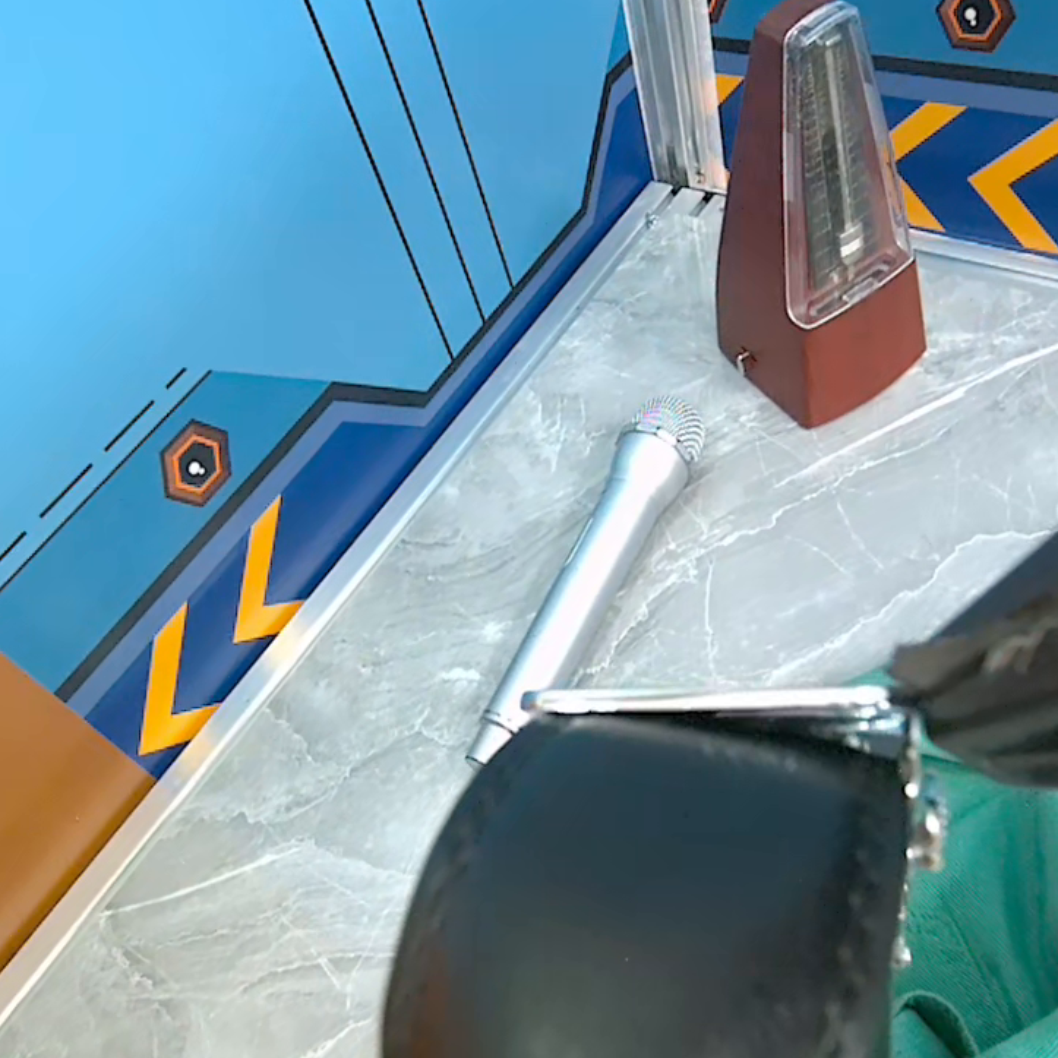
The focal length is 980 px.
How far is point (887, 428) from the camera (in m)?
0.585
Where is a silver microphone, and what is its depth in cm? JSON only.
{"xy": [654, 457], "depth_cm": 56.2}
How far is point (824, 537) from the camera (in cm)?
55.5
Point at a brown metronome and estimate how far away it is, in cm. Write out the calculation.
Location: (820, 286)
Endpoints: (760, 24), (841, 416)
Apparent size = sqrt((841 - 760)^2 + (416 - 24)^2) = 400 px
Physical size: about 20.5 cm
Depth = focal length * physical size / apparent size = 980 * 20.5 / 400 = 50.2 cm
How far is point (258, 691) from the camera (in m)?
0.599
